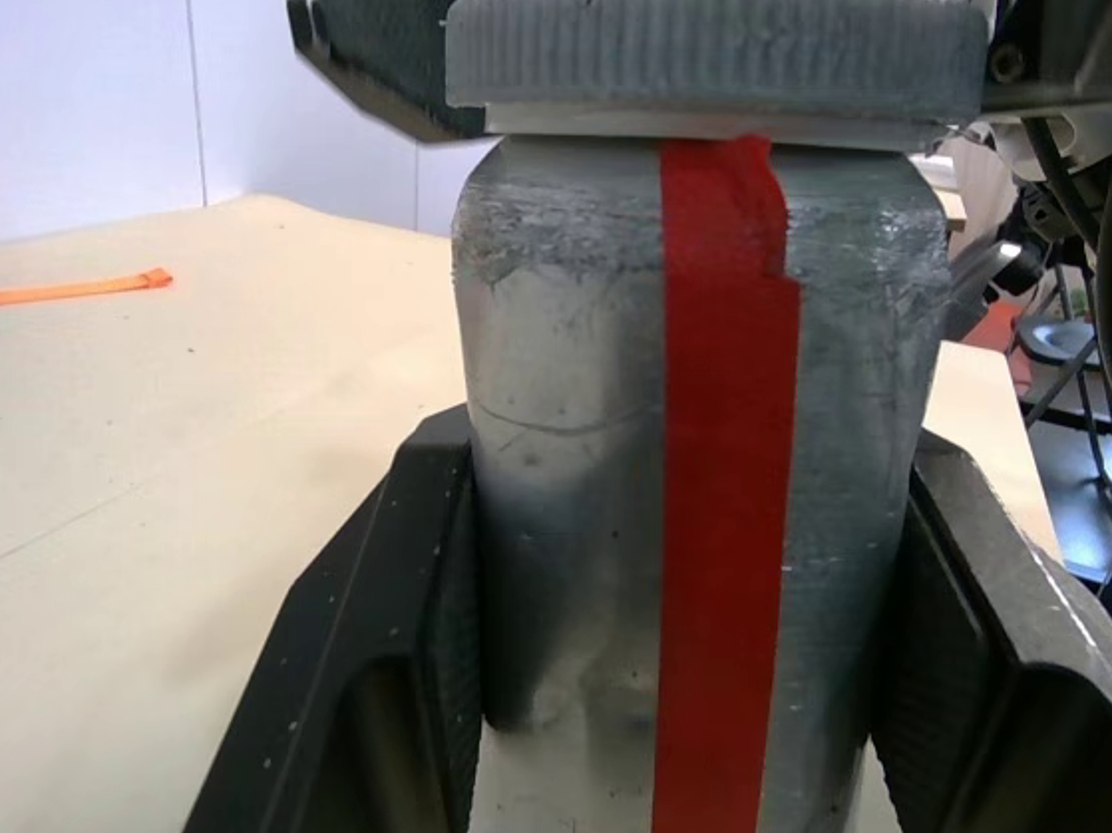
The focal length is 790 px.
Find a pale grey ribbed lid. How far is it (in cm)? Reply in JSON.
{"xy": [794, 44], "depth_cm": 5.8}
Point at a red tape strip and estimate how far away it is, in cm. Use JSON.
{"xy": [733, 307], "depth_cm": 5.9}
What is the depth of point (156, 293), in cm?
56.0
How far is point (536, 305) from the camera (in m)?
0.063
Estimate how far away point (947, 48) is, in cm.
6.2
